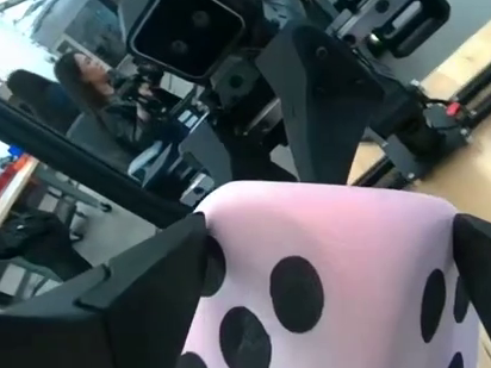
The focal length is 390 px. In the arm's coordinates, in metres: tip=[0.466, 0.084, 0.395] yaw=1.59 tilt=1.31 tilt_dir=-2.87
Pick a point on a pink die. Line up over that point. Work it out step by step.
Pink die: at (333, 305)
Where the gripper would land: (335, 229)
Offset right in the picture ≈ -0.001 m
Offset up in the picture ≈ -0.023 m
Picture right, in the arm's axes = (cos(yaw), sin(yaw)) = (cos(1.59), sin(1.59)) = (-0.019, 1.000)
Picture up, in the arm's axes = (-sin(yaw), cos(yaw)) = (-1.000, -0.019)
Move = offset right × picture right + offset up × picture up = -0.001 × (-0.019, 1.000) + (-0.023) × (-1.000, -0.019) = (0.023, -0.001) m
Goal = tip + move = (0.466, 0.084) + (0.023, -0.001) = (0.489, 0.083) m
Length of the move = √(0.023² + (-0.001)²) = 0.023 m
Lined up before the move (within 0.02 m)? 0.023 ≥ 0.02, so no
